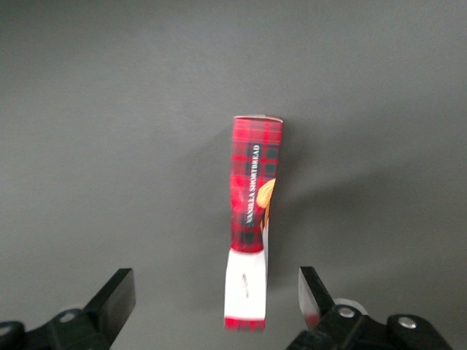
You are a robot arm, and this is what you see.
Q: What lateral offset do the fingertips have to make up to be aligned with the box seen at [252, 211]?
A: 2.7 cm to the right.
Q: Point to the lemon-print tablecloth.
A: Lemon-print tablecloth not found.
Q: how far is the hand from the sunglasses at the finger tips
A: Can't see any sunglasses.
